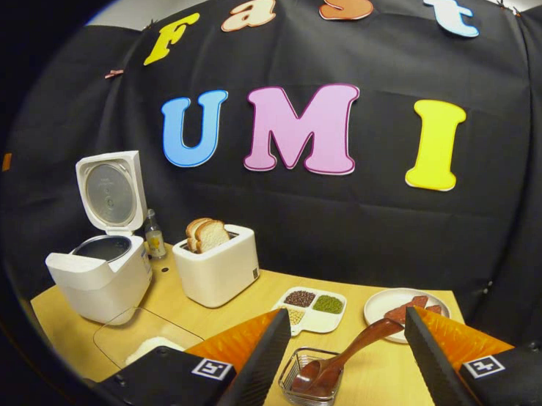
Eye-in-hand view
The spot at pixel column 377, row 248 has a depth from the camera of 65 cm.
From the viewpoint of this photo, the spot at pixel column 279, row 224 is 77 cm away.
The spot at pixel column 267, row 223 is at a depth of 78 cm.
